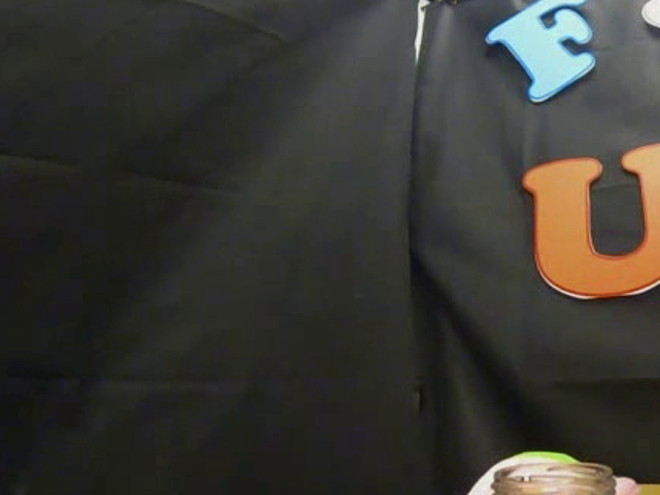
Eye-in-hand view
[INFO] range to the surface at (447, 458): 34.9 inches.
[INFO] the surface at (549, 2)/the surface at (569, 270) farther from lens: The surface at (549, 2).
[INFO] the surface at (330, 286) camera depth: 36.6 inches.
[INFO] the surface at (154, 168) to the surface at (509, 245) dist: 27.0 inches.
[INFO] the surface at (330, 286) ↔ the surface at (653, 178) distance: 24.2 inches.
[INFO] camera range to the surface at (509, 245): 33.9 inches.
